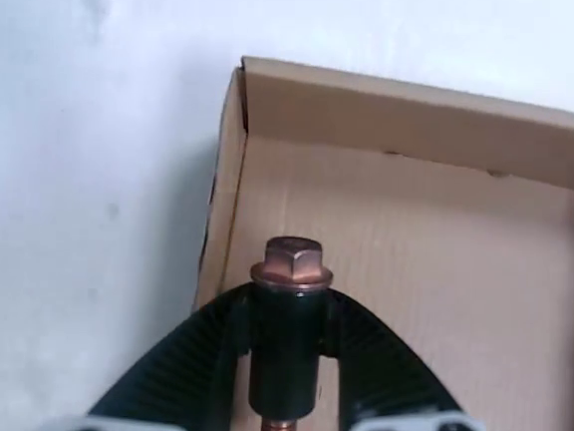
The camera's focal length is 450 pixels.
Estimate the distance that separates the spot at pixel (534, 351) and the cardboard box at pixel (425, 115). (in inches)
3.8 in
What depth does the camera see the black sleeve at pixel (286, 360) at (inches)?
4.6 in
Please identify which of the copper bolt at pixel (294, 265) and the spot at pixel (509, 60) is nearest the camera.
the copper bolt at pixel (294, 265)
